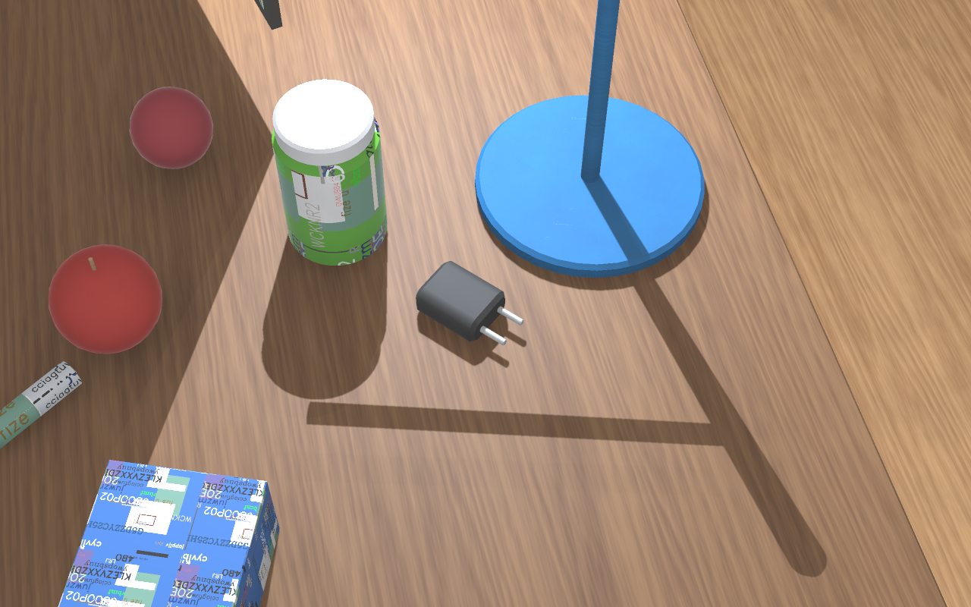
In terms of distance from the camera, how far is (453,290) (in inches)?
34.10

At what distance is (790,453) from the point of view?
82.5cm

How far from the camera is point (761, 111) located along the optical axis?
2046mm

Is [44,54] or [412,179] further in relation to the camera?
[44,54]

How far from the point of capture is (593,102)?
86.7cm

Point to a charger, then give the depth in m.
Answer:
(463, 303), 0.861 m

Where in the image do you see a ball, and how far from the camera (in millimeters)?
(171, 127), 909 millimeters

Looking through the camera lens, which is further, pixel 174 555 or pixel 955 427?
pixel 955 427

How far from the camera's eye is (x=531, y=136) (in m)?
0.95

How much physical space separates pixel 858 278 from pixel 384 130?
1.07 m

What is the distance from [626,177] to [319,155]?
0.23 m

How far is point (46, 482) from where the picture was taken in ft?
2.66

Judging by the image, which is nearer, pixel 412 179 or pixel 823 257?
pixel 412 179

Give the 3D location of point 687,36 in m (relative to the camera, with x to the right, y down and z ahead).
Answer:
(0.155, -0.204, 1.033)

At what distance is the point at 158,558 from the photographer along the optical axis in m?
0.72

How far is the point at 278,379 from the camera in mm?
853

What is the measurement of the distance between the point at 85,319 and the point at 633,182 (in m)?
0.38

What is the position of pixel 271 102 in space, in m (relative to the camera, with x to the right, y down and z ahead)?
(-0.157, -0.148, 0.991)

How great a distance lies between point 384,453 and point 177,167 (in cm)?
26.4
